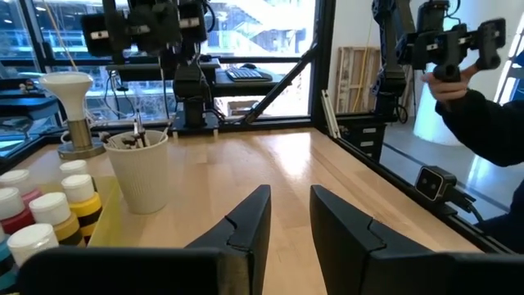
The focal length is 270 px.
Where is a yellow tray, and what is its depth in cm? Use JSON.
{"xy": [106, 238], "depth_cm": 29.3}
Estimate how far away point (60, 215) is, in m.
0.246
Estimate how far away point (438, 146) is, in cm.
311.3
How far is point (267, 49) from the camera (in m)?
3.631
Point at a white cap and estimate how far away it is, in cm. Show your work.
Pixel: (47, 206)
Endpoints: (44, 194), (56, 224)
Apparent size = sqrt((56 - 44)^2 + (224 - 194)^2) = 32 px
Real size ≈ 3.1 cm
Depth = focal length * real size / apparent size = 270 * 3.1 / 32 = 26.2 cm
